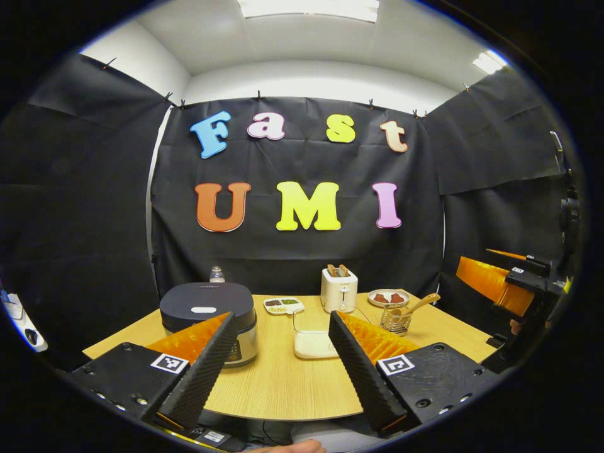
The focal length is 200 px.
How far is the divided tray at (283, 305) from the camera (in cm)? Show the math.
Physical size ≈ 16.2 cm
Edges: (263, 306), (304, 306)
Apparent size = 304 - 263 = 41 px
Distance = focal length · physical size / apparent size = 200 · 16.2 / 41 = 79.0 cm
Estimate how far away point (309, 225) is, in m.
1.021
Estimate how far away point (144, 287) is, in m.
0.840
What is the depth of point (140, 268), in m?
0.838
